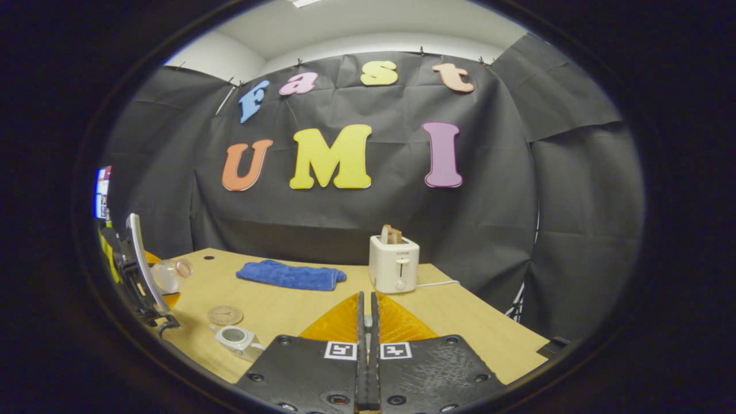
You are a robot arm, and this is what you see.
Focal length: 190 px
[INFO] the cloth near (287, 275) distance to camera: 57.4 centimeters
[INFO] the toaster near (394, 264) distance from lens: 49.2 centimeters
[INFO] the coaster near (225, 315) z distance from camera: 29.2 centimeters
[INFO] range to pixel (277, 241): 77.0 centimeters
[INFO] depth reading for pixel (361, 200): 70.9 centimeters
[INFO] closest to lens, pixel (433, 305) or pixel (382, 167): pixel (433, 305)
